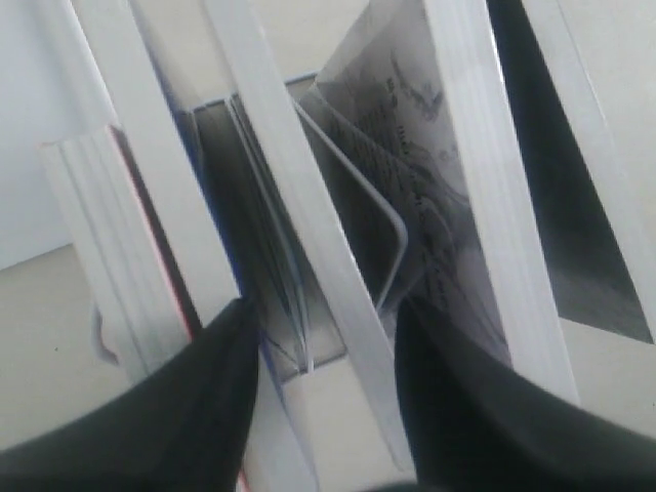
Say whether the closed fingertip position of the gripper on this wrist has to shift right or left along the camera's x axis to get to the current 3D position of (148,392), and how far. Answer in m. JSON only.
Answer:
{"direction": "left", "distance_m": 0.028}

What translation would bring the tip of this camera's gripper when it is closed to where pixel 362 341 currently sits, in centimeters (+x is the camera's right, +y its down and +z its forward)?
(0.7, -0.2, 0.8)

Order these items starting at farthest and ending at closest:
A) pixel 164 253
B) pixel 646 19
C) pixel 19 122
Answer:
pixel 646 19, pixel 19 122, pixel 164 253

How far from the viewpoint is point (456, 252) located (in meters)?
0.16

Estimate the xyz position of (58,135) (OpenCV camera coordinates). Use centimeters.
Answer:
(-16.4, -5.4, 31.4)

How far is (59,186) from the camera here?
11.5 centimetres

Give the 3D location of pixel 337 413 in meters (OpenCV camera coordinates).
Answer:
(0.008, 0.130, 0.346)

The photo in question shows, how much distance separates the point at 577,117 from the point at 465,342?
0.08 m

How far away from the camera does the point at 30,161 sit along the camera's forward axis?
31.2 cm

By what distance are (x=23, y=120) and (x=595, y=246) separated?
1.039 feet

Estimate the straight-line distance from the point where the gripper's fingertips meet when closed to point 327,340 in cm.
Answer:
22.9

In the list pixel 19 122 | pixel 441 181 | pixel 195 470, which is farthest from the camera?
pixel 19 122

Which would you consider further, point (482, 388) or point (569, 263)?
point (569, 263)

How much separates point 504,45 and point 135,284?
12.1 cm

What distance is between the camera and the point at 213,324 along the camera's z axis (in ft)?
0.33

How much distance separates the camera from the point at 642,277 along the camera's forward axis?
144 millimetres

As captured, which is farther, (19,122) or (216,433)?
(19,122)

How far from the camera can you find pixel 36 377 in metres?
0.32

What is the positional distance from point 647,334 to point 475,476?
106 mm

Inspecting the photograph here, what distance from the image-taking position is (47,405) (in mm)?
317

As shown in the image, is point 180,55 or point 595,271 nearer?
point 595,271

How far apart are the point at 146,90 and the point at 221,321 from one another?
0.06 meters

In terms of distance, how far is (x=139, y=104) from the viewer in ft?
0.39

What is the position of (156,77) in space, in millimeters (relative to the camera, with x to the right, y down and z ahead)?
(-40, -34, 120)

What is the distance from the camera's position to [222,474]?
0.279 ft

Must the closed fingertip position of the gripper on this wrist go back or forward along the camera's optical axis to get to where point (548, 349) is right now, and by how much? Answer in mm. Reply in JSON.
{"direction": "forward", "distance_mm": 23}
